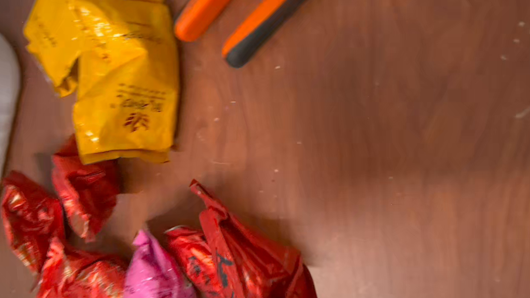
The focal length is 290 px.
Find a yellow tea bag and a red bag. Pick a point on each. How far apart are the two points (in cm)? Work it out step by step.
Yellow tea bag: at (124, 116), depth ~ 17.5 cm
Red bag: at (87, 185), depth ~ 19.2 cm
Gap in the image plane ~ 5.3 cm
Depth gap = 19.2 - 17.5 = 1.7 cm
Straight-line distance = sqrt(gap in the image plane**2 + depth gap**2) = sqrt(5.3**2 + 1.7**2) = 5.6 cm
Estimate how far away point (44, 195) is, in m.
0.236
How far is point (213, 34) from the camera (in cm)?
19.7
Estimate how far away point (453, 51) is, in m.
0.154
